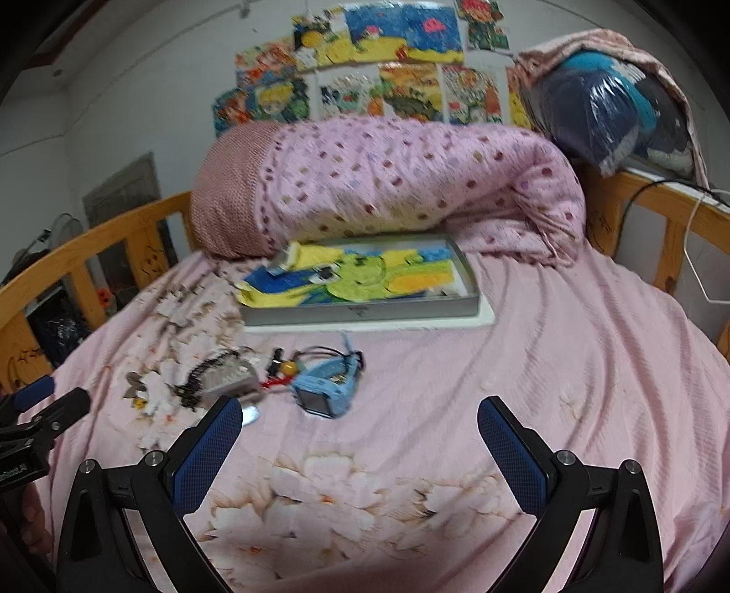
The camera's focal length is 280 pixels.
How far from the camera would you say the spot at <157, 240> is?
58.0 cm

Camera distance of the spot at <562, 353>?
25.2 cm

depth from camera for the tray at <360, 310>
36.6 cm

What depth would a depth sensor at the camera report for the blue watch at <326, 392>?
23.8 cm

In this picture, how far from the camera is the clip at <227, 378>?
23.8 cm

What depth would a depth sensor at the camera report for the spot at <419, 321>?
36.6 cm

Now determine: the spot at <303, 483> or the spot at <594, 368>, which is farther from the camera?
The spot at <594, 368>

